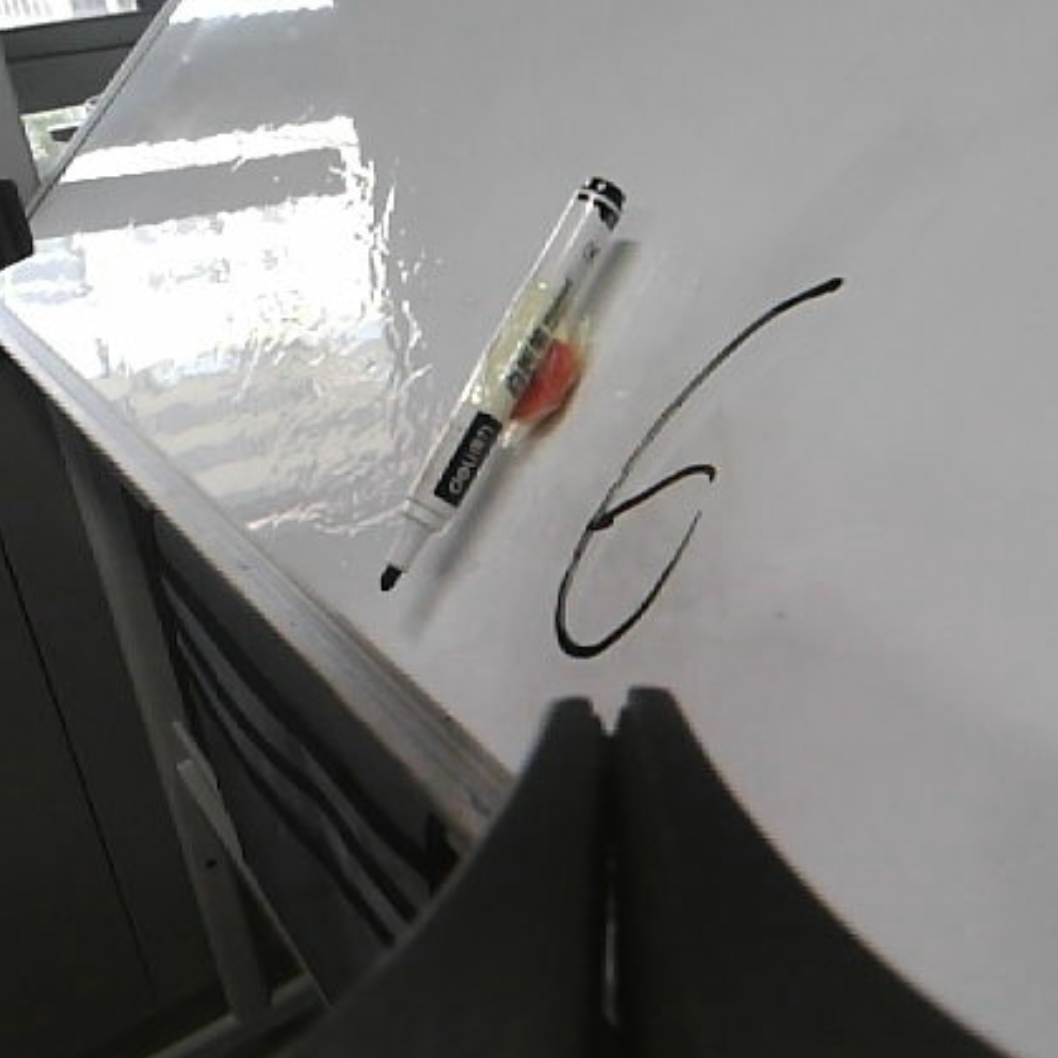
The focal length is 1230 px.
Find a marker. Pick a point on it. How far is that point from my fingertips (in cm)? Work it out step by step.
Where the fingertips would meet: at (618, 789), depth ≈ 11.7 cm
Marker: at (576, 246), depth ≈ 36.8 cm
Ahead = object depth − fingertip depth = 36.8 − 11.7 = 25.1 cm
Right of the fingertips ≈ -1.1 cm
Down from the fingertips ≈ -9.4 cm
Distance = √(ahead² + right² + down²) = √(25.1² + (-1.1)² + (-9.4)²) = 26.8 cm
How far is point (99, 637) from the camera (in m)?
1.095
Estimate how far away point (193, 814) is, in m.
1.157
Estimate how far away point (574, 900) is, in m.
0.079
